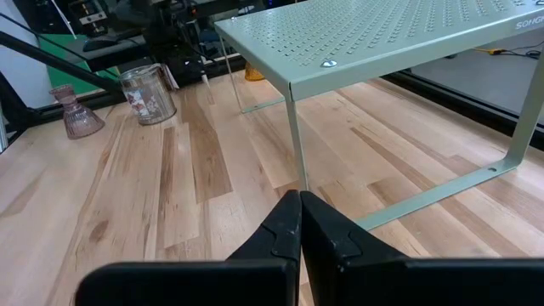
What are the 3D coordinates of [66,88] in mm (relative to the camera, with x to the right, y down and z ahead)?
(-395, -121, 510)

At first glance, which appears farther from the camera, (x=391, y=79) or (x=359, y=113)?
(x=391, y=79)

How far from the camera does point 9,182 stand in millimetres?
427

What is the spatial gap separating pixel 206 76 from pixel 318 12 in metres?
0.417

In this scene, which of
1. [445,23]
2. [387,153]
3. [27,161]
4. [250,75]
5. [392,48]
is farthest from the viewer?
[250,75]

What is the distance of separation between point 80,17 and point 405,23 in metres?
0.492

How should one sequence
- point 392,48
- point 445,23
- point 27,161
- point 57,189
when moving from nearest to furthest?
1. point 392,48
2. point 445,23
3. point 57,189
4. point 27,161

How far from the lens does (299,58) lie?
18.7 centimetres

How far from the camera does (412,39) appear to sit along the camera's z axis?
17.9 cm

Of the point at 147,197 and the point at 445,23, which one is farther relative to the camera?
the point at 147,197

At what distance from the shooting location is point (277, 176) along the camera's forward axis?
0.329 metres

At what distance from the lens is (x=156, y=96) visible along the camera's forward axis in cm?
50.2

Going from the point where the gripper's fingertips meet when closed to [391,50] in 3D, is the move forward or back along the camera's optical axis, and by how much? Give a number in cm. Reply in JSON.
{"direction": "forward", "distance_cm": 5.8}

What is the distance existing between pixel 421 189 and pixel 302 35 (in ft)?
0.618

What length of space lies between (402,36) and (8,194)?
54.1 centimetres

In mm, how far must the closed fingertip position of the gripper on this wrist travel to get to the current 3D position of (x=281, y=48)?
145

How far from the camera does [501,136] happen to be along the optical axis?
318 mm

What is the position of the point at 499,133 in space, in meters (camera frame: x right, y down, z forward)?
(0.263, -0.024, 0.323)

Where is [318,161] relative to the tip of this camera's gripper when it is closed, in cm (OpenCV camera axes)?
(4.0, -0.8, 22.9)

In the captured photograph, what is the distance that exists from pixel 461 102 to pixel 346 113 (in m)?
0.154

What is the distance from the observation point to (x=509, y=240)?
0.214m

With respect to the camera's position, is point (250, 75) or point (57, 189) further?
point (250, 75)

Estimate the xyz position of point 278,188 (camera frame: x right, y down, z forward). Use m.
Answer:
(0.001, 0.039, 0.311)

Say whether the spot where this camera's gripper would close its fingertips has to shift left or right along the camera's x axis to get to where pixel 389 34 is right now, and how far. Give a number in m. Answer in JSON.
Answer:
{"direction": "right", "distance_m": 0.071}

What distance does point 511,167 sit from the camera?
27.2cm

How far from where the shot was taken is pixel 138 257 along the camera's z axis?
0.263m
